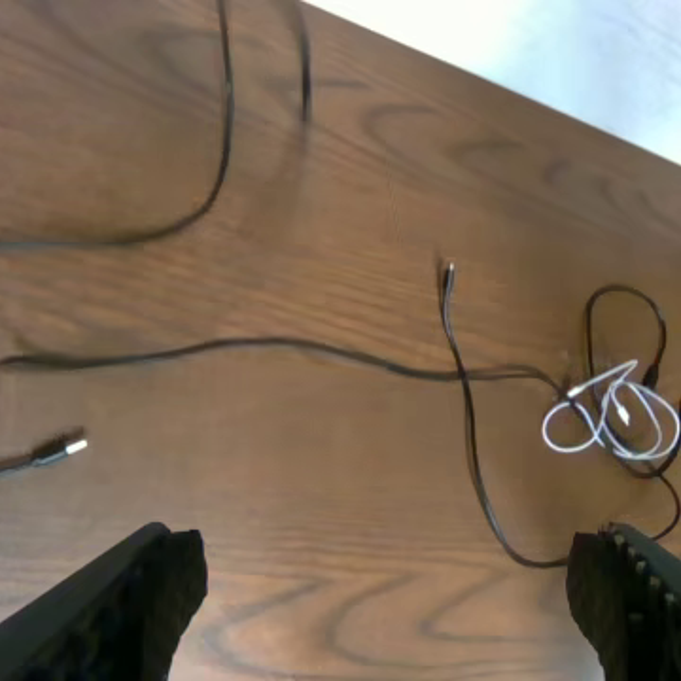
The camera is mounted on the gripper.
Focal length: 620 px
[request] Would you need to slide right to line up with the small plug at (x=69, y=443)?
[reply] No
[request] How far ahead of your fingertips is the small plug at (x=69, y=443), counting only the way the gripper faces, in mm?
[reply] ~284 mm
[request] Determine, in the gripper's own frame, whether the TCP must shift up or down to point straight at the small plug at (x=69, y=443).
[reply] Down
